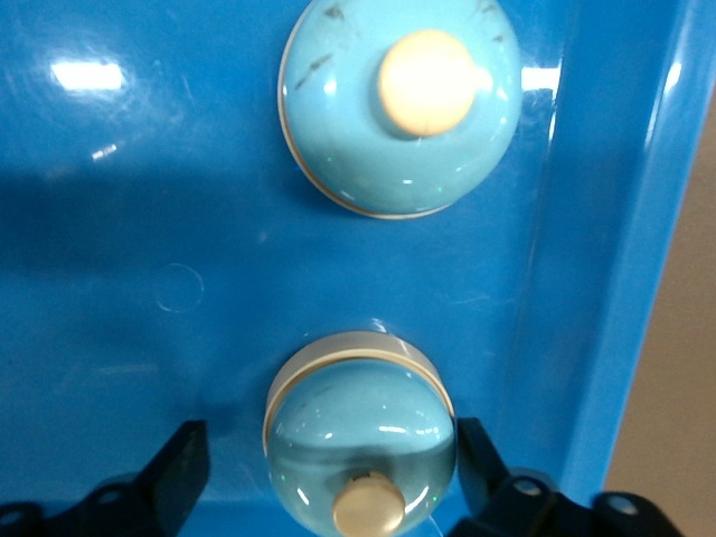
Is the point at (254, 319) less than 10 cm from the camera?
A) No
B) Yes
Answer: A
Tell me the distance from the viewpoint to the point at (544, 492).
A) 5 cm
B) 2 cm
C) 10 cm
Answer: C
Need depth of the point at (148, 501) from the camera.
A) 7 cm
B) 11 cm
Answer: B
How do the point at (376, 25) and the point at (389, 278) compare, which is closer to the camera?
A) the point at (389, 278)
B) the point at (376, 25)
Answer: B
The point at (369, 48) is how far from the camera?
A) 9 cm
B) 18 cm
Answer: A
